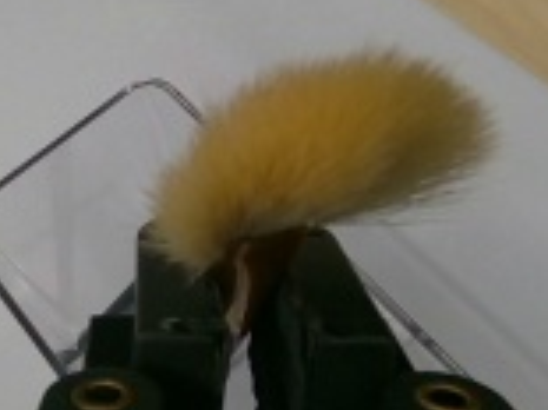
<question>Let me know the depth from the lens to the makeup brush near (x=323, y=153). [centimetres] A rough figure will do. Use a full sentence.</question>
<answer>In this image, the depth of the makeup brush near (x=323, y=153) is roughly 9 cm.</answer>
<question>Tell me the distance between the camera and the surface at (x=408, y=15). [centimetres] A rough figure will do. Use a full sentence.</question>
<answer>Seen from the camera, the surface at (x=408, y=15) lies at a depth of 32 cm.</answer>
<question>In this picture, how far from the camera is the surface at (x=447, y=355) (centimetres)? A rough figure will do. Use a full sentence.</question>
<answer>The camera is separated from the surface at (x=447, y=355) by 26 cm.</answer>
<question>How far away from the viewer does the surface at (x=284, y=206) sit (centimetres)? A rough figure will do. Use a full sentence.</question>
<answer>The estimated depth of the surface at (x=284, y=206) from the camera is 9 cm.</answer>
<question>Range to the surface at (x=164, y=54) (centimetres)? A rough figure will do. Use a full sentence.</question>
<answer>The distance from the camera to the surface at (x=164, y=54) is 31 cm.</answer>
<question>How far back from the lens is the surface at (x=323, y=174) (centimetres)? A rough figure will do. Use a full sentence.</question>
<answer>The surface at (x=323, y=174) sits 9 cm from the camera.</answer>
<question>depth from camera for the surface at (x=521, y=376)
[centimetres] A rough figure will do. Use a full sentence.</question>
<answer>The surface at (x=521, y=376) is at a depth of 25 cm.</answer>
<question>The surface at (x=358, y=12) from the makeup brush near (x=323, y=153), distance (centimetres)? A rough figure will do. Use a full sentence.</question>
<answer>The real-world distance between the surface at (x=358, y=12) and the makeup brush near (x=323, y=153) is approximately 24 cm.</answer>
